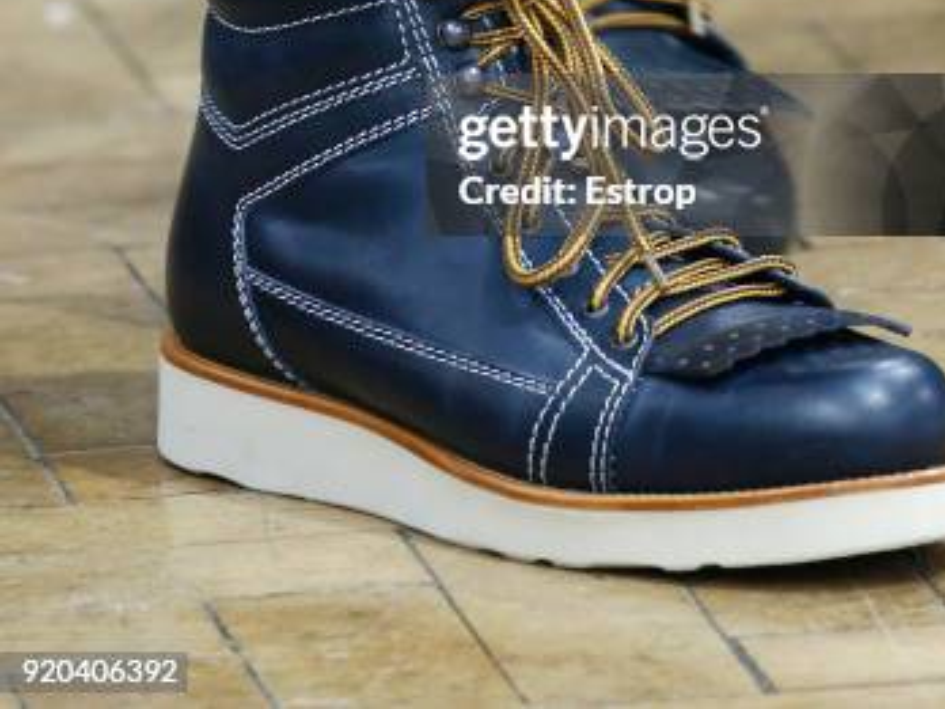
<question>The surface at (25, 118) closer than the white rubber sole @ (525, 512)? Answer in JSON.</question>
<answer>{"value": false}</answer>
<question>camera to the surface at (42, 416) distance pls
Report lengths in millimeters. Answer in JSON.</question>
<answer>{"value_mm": 1871}</answer>
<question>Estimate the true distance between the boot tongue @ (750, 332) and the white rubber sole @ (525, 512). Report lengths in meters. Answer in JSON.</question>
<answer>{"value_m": 0.099}</answer>
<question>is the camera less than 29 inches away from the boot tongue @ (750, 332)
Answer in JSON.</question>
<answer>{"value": false}</answer>
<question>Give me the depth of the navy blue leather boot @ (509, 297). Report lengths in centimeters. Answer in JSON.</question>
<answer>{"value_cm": 178.1}</answer>
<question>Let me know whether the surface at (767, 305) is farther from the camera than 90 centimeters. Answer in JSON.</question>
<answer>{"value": true}</answer>
